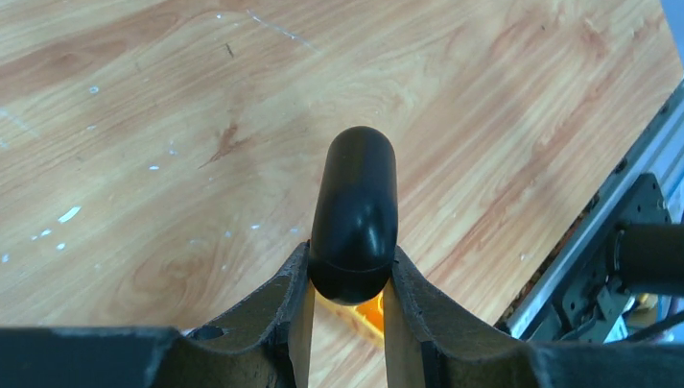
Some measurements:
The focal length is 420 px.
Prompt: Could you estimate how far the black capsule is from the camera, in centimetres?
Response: 10.9

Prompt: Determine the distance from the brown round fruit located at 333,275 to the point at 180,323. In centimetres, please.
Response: not in frame

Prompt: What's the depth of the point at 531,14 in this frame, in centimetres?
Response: 33.6

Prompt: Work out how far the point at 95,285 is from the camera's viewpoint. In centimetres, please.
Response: 17.6

